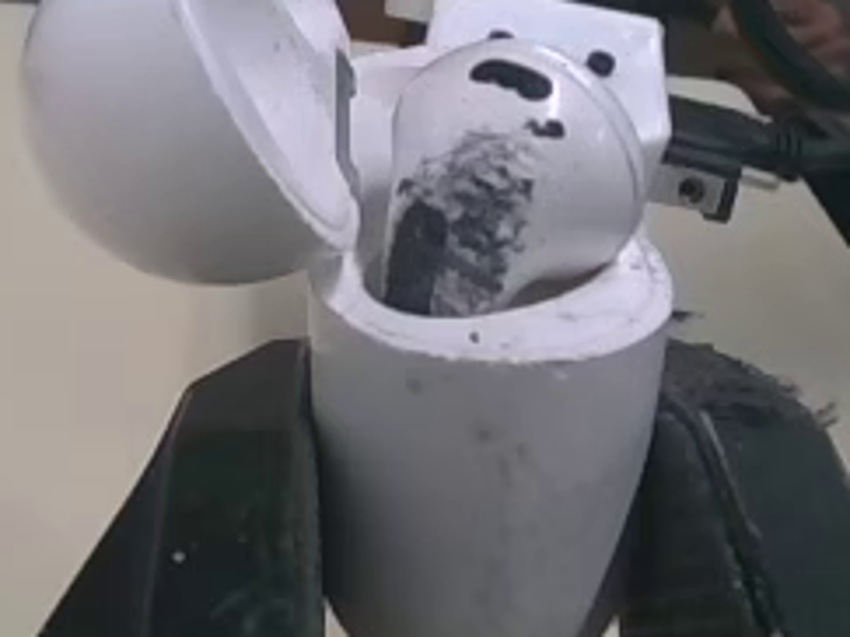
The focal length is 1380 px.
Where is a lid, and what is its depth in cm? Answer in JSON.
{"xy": [190, 43], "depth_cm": 6.6}
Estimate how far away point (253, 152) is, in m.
0.068
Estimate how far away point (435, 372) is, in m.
0.070
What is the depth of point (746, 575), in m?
0.066
